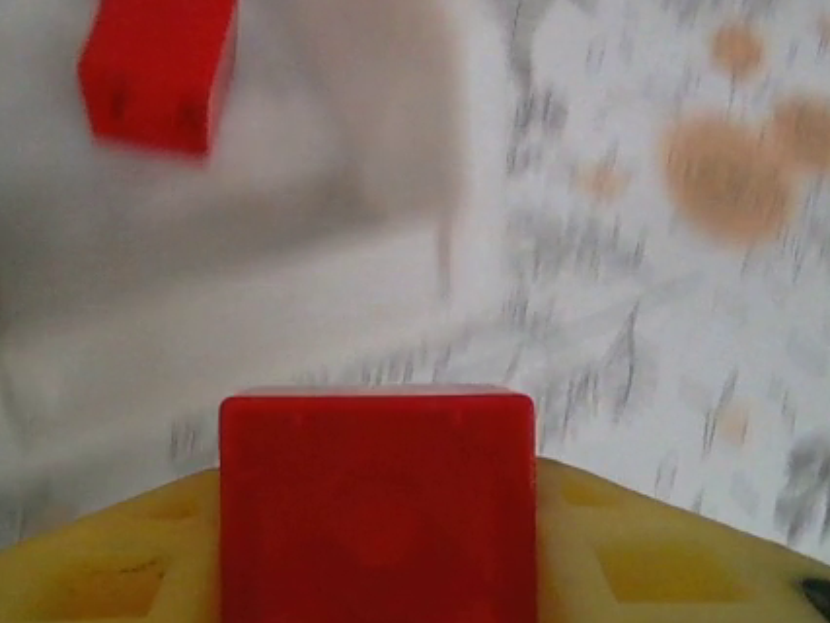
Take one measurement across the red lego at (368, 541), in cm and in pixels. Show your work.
Actual size ≈ 3.0 cm
Endpoints: (221, 541), (534, 541)
Apparent size = 534 - 221 = 313 px
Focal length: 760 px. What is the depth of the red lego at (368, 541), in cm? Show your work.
Depth = focal length · actual size / apparent size = 760 · 3.0 / 313 = 7.3 cm
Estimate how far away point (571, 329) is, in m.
0.208
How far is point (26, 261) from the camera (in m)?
0.189
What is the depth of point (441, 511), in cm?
7.1
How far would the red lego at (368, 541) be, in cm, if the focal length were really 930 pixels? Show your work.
Depth = focal length · actual size / apparent size = 930 · 3.0 / 313 = 8.9 cm
